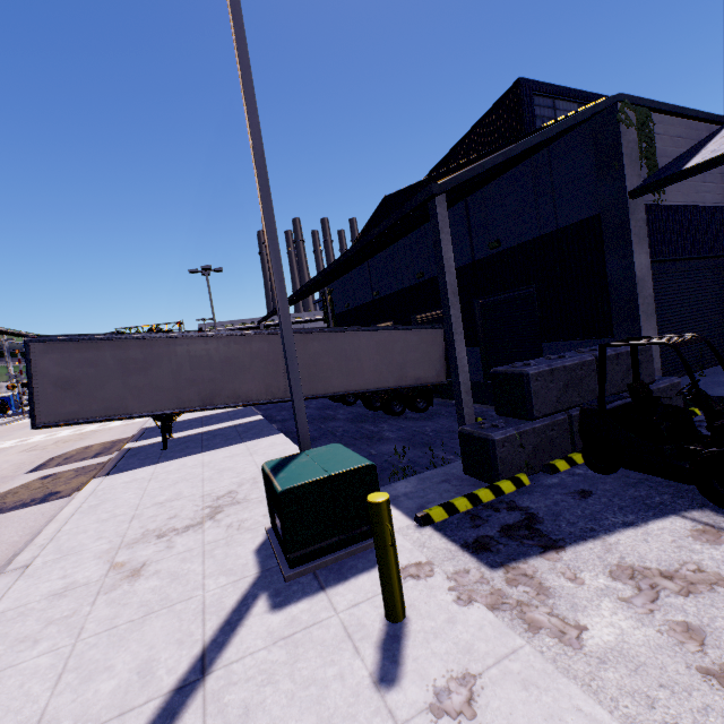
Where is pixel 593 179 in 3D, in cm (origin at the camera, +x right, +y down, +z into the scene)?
(643, -507, 1005)

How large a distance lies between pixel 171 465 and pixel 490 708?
1002 centimetres

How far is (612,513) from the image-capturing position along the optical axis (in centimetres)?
497

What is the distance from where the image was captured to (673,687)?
2648 millimetres

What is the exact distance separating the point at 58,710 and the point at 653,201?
14.5m

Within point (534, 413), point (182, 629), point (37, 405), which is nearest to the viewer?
point (182, 629)

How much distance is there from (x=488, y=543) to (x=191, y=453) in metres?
9.73

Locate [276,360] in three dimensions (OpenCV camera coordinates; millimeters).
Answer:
(-3275, -65, 13883)

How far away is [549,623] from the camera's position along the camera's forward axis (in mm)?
3346

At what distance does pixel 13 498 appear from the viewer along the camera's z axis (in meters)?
10.3

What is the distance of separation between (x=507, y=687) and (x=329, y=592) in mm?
1955

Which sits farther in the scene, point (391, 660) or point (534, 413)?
point (534, 413)

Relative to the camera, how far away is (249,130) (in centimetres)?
583

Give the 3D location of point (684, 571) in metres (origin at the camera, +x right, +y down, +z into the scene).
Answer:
(3.33, 2.16, 3.73)

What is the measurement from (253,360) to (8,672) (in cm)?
1049

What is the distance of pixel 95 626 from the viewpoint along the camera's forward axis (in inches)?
158

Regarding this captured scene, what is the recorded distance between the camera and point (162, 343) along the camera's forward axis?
12.3 m

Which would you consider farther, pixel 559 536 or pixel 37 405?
pixel 37 405

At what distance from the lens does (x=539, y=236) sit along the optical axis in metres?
11.9

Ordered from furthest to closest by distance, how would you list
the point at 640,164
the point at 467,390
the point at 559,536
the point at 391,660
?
1. the point at 640,164
2. the point at 467,390
3. the point at 559,536
4. the point at 391,660

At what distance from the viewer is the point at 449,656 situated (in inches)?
118

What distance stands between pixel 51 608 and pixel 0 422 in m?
45.5

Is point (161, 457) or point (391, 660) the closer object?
point (391, 660)
